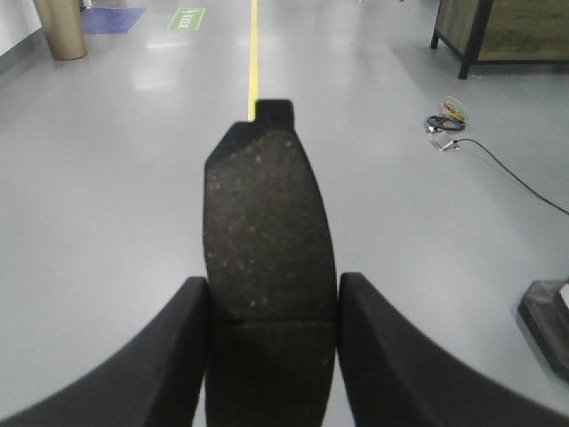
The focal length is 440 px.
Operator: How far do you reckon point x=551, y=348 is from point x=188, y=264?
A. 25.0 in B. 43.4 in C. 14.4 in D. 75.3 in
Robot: B
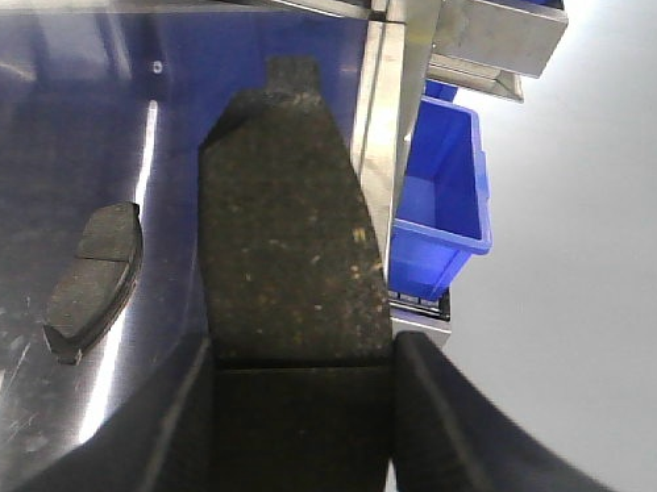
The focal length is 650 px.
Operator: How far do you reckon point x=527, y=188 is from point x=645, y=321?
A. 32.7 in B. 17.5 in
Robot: B
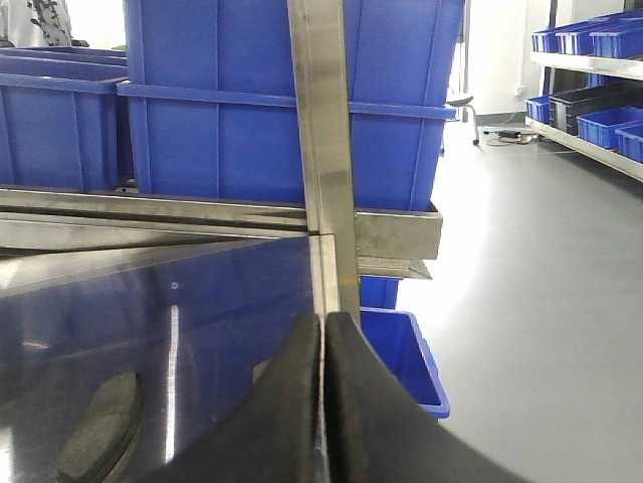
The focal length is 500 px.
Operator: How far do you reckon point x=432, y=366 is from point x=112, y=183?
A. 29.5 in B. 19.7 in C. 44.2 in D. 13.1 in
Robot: A
